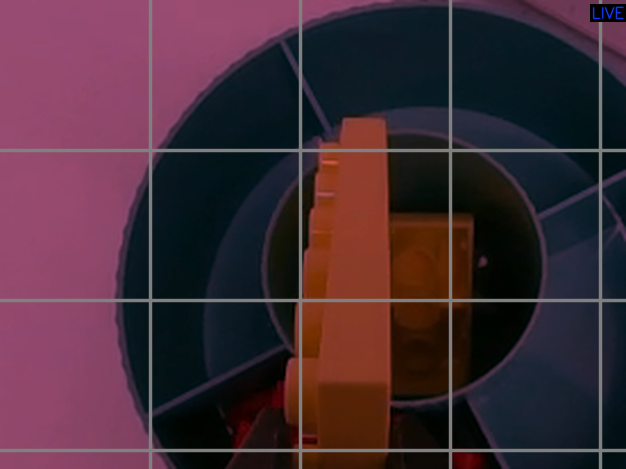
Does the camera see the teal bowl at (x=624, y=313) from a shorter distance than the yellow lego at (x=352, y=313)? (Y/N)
N
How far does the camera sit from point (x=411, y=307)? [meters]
0.211 m
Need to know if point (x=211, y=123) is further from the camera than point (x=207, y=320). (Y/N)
N
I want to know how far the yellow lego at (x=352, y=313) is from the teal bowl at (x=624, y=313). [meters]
0.168 m
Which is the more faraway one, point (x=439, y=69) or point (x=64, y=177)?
point (x=64, y=177)
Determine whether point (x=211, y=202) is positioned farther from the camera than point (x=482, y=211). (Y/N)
Y
